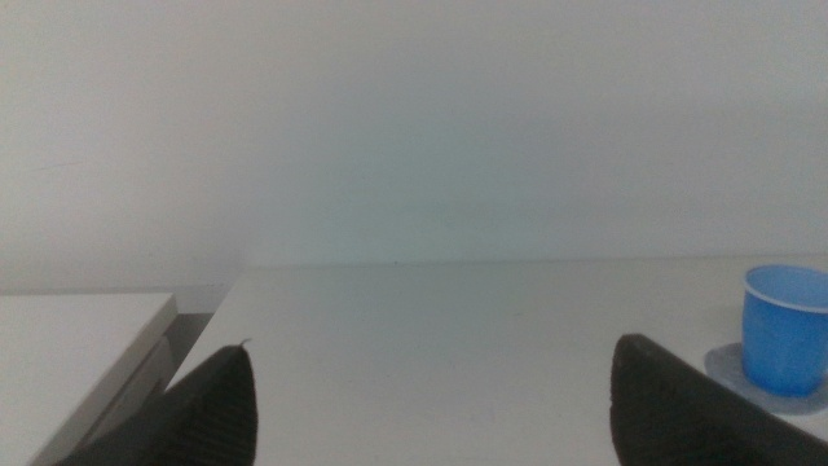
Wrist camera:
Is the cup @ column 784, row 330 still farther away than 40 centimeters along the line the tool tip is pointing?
no
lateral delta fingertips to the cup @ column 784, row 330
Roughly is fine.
24 centimeters to the right
